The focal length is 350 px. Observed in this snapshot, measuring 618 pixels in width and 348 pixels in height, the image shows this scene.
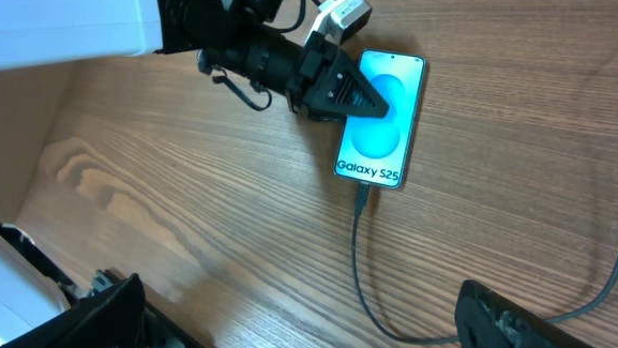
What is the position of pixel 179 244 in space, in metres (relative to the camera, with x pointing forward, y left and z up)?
(0.495, 0.187, -0.102)

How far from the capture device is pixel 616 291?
0.27m

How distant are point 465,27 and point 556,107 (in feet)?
0.40

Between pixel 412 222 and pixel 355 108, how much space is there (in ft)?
0.41

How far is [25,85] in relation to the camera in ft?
2.29

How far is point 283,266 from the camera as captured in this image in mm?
407

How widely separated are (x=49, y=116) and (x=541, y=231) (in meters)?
0.92

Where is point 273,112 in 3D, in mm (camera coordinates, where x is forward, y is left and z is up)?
(464, 48, 82)

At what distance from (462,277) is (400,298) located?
2.38 inches

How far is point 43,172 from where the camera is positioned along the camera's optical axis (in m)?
0.74

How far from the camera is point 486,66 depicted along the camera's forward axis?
34.6cm

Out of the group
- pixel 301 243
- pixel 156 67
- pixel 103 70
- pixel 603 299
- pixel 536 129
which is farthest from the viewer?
pixel 103 70

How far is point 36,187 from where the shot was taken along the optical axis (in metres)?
0.74

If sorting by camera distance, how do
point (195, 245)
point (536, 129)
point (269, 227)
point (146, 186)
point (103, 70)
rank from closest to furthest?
point (536, 129) < point (269, 227) < point (195, 245) < point (146, 186) < point (103, 70)

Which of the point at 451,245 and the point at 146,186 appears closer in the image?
the point at 451,245

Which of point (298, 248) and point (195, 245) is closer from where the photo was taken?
point (298, 248)

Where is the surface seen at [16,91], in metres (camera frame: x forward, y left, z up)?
(0.689, 0.602, 0.170)

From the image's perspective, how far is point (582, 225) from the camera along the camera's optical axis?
0.930ft

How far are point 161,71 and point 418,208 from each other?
1.657 ft

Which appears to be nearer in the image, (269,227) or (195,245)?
(269,227)

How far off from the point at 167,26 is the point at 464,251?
323 millimetres

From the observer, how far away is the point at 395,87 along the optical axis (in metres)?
0.37

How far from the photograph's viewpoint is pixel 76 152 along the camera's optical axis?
69.0 cm
